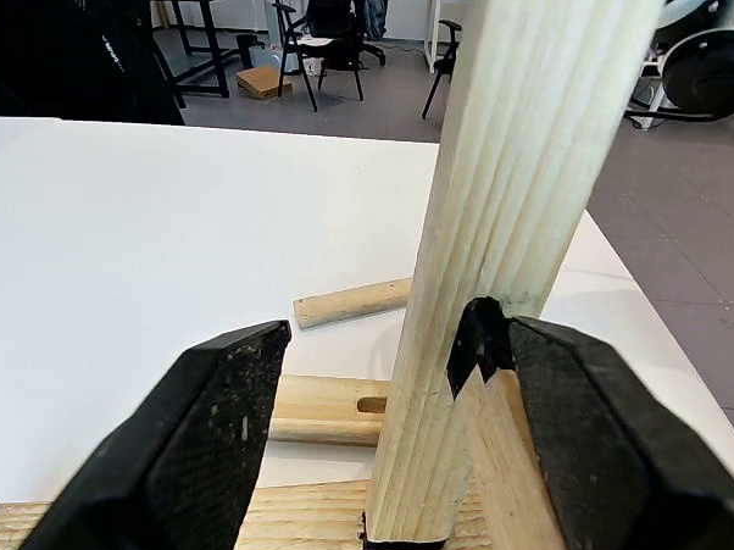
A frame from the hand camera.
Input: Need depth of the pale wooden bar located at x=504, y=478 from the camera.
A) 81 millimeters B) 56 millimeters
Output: A
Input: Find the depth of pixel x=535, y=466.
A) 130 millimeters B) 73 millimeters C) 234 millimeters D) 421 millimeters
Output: B
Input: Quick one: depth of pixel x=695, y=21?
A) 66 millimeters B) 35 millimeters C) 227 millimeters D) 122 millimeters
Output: C
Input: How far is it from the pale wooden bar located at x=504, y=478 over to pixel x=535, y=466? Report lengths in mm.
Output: 11 millimeters
